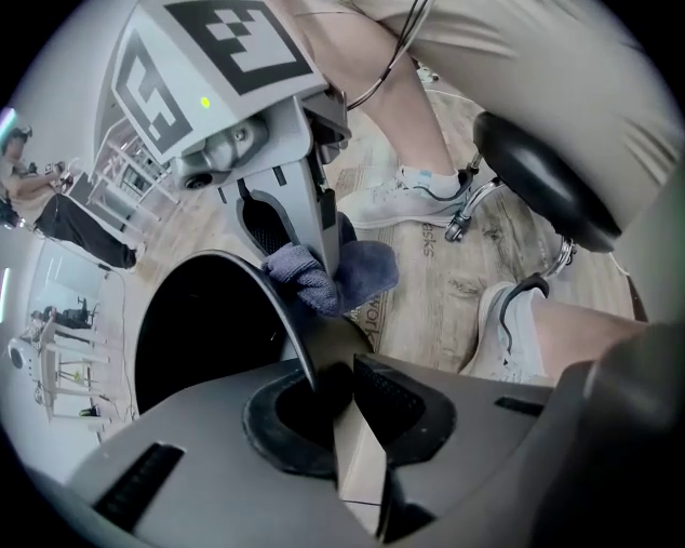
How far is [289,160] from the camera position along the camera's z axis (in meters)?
0.07

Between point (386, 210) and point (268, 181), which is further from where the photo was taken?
point (386, 210)

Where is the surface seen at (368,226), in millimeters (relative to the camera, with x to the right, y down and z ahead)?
(62, -112, 370)

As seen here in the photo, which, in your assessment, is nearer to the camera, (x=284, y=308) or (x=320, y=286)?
(x=284, y=308)

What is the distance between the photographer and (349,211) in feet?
1.20

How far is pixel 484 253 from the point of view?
291 mm

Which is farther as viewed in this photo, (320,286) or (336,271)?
(336,271)

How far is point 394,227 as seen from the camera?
36.5 cm

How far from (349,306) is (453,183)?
0.995 ft

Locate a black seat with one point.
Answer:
(544, 176)

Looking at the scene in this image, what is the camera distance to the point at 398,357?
26.7cm

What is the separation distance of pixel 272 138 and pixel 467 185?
340 mm

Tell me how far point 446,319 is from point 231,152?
357 mm

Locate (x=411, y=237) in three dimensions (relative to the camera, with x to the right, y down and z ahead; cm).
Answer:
(15.5, -8.3, 34.7)

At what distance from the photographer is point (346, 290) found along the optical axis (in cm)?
14.3

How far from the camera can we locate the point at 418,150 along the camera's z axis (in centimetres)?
22.6

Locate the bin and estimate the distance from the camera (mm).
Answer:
(281,311), 82 mm

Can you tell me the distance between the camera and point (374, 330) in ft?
0.97

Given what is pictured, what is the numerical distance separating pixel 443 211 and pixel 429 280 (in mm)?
146
